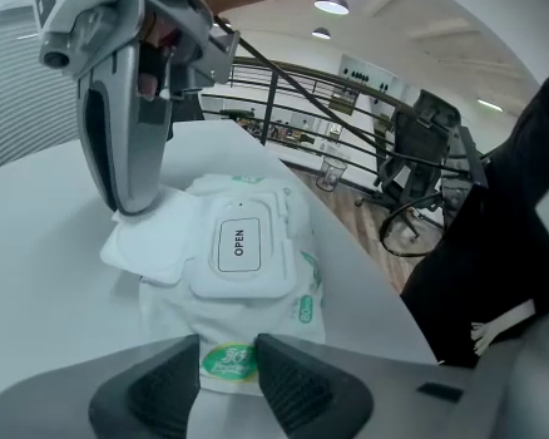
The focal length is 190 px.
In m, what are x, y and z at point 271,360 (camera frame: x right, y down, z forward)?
(0.002, 0.075, 0.087)

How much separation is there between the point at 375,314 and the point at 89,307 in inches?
9.80

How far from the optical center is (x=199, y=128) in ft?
1.331

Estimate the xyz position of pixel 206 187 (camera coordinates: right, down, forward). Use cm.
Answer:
(-5.6, -2.8, 15.1)

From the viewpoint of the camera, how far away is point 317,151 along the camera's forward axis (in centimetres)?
222.8

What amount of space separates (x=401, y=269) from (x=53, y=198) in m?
1.942

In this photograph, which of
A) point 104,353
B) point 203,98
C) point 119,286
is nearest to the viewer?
point 104,353

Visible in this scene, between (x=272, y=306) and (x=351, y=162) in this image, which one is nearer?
(x=272, y=306)

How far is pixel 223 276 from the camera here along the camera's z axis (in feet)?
0.362

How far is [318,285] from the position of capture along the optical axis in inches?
5.18

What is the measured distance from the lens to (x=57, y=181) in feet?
0.587

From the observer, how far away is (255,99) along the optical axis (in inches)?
75.61

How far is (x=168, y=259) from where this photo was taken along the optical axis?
4.30 inches

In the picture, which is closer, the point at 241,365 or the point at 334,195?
the point at 241,365

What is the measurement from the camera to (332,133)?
2118 mm

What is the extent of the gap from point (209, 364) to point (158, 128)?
14.9 cm

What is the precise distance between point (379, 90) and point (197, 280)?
2172mm

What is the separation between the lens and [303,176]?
2056 mm

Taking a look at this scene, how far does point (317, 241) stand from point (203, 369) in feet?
0.553

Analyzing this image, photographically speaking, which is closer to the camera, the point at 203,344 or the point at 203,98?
the point at 203,344

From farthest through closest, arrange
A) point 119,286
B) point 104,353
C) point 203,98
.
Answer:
point 203,98, point 119,286, point 104,353

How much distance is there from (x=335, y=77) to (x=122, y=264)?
203.4 cm

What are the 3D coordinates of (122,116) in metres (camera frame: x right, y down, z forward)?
(-0.074, -0.057, 0.071)
